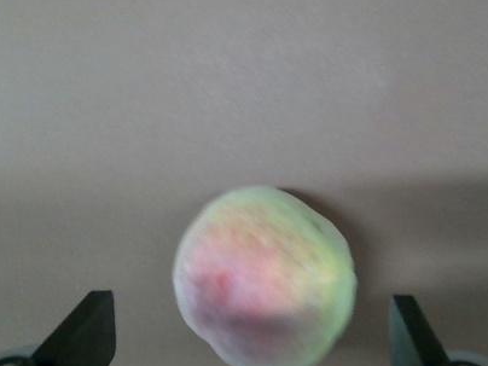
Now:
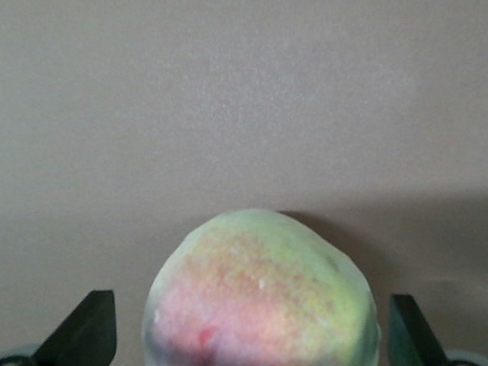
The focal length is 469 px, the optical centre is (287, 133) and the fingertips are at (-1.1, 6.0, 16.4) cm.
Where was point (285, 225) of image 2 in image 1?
[282, 198]
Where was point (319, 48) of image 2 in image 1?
[308, 55]
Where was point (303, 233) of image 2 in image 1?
[296, 204]
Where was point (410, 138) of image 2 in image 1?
[384, 128]
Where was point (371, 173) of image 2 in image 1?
[353, 157]
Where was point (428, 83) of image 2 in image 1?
[399, 84]
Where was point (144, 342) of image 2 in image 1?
[177, 286]
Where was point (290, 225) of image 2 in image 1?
[286, 198]
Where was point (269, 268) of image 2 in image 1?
[269, 230]
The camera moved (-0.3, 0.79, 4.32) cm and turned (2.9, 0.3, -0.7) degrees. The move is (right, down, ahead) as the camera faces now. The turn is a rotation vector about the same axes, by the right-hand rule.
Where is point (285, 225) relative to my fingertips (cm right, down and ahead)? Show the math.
Same point in image 1: (282, 198)
Lens distortion: small
Corrected for the turn = (282, 198) rotated by (-2.9, -0.3, 0.7) degrees = (279, 222)
Shift in x = 279 − 285 = -6 px, too small to triangulate
Depth ≈ 14.7 cm
Right of the camera = (x − centre x) × depth / focal length = (285 − 287) × 14.7 / 469 = -0.1 cm
Down from the camera = (y − centre y) × depth / focal length = (225 − 133) × 14.7 / 469 = 2.9 cm
Offset = (right, down, depth) − fingertips = (-0.1, 2.9, 14.7) − (-1.1, 6.0, 16.4) = (1.0, -3.1, -1.7) cm
Would closing now pinch that exact spot? no
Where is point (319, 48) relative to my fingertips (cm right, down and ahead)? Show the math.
Same point in image 1: (308, 55)
Lens distortion: small
Corrected for the turn = (308, 55) rotated by (-2.9, -0.3, 0.7) degrees = (306, 79)
Shift in y = 79 − 48 = 31 px
Pixels from centre = 79 − 133 = -54 px
Depth = (focal length × move down − pixels from centre × move ahead) / shift = (469 × 0.79 − (-54) × 4.32) / 31 = (370.51 − (-233.28)) / 31 = 603.79 / 31 = 19.5 cm
Right of the camera = (x − centre x) × depth / focal length = (319 − 287) × 19.5 / 469 = 1.3 cm
Down from the camera = (y − centre y) × depth / focal length = (48 − 133) × 19.5 / 469 = -3.5 cm
Offset = (right, down, depth) − fingertips = (1.3, -3.5, 19.5) − (-1.1, 6.0, 16.4) = (2.4, -9.5, 3.1) cm
Would closing now pinch that exact spot? no
